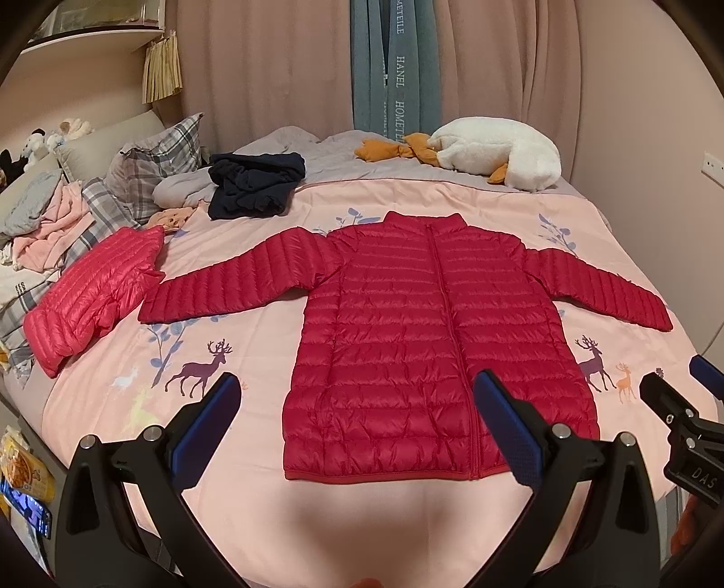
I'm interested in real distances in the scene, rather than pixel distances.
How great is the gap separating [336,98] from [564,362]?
1.47m

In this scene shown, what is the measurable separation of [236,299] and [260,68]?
1390mm

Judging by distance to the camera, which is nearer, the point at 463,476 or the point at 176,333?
the point at 463,476

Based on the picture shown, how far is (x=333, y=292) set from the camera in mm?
441

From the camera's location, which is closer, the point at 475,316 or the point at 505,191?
the point at 475,316

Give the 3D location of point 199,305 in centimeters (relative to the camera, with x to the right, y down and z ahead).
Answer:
(-29.0, 2.2, 44.5)

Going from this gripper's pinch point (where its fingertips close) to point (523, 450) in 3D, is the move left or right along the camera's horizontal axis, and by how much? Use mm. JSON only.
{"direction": "right", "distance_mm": 53}

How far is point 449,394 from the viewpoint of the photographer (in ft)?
0.93

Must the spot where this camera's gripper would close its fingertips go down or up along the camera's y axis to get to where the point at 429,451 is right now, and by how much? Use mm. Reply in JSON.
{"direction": "down", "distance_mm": 126}

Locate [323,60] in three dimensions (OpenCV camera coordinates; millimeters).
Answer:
(-176, -1184, 1019)

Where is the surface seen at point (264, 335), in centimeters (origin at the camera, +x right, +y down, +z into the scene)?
(-14.7, 6.6, 41.3)

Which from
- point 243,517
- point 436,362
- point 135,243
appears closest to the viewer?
point 243,517

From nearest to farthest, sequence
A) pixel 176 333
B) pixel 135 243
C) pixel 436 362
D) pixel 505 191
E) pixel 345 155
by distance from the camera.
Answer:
pixel 436 362
pixel 176 333
pixel 135 243
pixel 505 191
pixel 345 155

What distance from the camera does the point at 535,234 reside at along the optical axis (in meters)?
0.61

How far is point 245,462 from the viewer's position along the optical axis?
0.847 feet

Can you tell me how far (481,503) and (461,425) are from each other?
9.8 centimetres

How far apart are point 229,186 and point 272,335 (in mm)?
620

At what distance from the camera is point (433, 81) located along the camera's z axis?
103.0 centimetres

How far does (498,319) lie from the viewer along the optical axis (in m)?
0.36

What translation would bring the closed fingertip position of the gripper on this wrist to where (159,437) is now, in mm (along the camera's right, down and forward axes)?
(-61, 9, -71)

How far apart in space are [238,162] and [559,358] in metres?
0.96

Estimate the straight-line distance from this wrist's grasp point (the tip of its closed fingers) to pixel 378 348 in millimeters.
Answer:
222

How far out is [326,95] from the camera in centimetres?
116.0

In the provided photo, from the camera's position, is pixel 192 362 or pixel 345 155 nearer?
pixel 192 362

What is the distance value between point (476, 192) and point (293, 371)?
0.71 metres

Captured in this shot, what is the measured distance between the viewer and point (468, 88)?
3.350 feet

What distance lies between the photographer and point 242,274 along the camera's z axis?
48.8 cm
